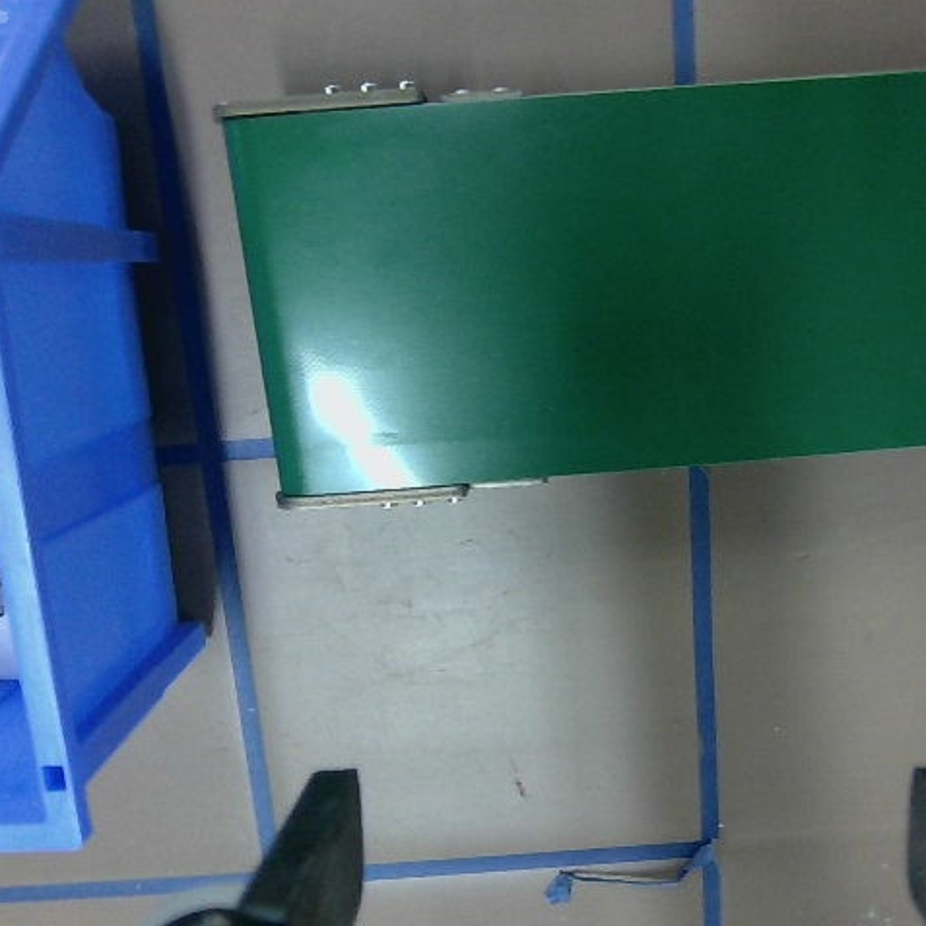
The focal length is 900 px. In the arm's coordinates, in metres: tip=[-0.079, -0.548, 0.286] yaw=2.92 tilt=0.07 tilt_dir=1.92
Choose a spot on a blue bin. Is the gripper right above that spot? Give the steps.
Blue bin: at (39, 245)
Where the gripper would land: (581, 479)
Error right in the picture ≈ -0.195 m
Error up in the picture ≈ 0.111 m
Picture right, in the arm's axes = (cos(yaw), sin(yaw)) = (cos(2.92), sin(2.92)) = (-0.976, 0.220)
Picture up, in the arm's axes = (-sin(yaw), cos(yaw)) = (-0.220, -0.976)
Move = error right * picture right + error up * picture up = -0.195 * (-0.976, 0.220) + 0.111 * (-0.220, -0.976) = (0.166, -0.151) m
Goal = tip + move = (-0.079, -0.548) + (0.166, -0.151) = (0.087, -0.699) m
Distance to move = sqrt(0.166^2 + (-0.151)^2) = 0.224 m
Lined up (within 0.02 m)? 0.224 >= 0.02, so no
